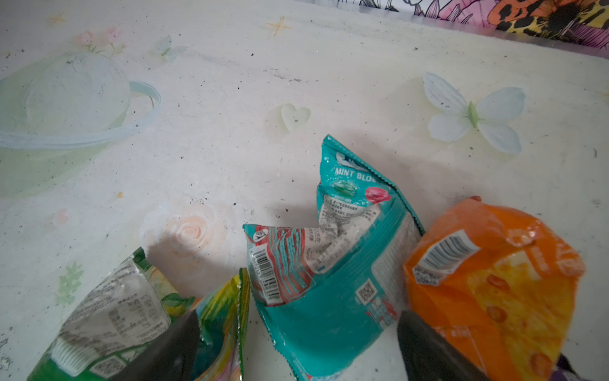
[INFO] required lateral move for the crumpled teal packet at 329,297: right
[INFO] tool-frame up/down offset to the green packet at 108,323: 34mm down
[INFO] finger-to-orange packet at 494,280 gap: 120mm
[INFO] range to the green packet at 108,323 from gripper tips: 124mm
